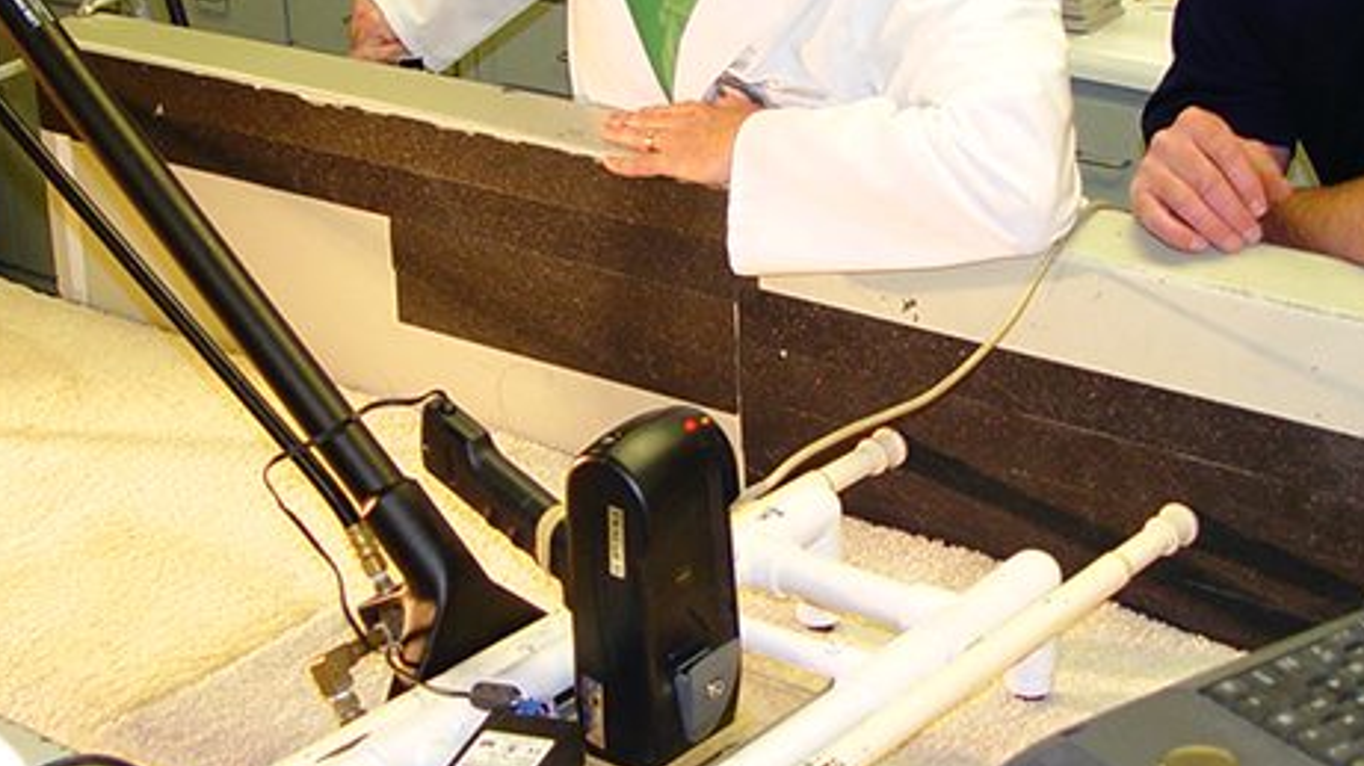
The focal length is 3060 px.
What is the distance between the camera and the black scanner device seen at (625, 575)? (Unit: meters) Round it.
1.6

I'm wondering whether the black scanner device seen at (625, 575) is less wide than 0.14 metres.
yes

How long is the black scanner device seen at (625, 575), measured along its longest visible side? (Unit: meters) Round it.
0.2

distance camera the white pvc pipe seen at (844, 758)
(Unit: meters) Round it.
1.6

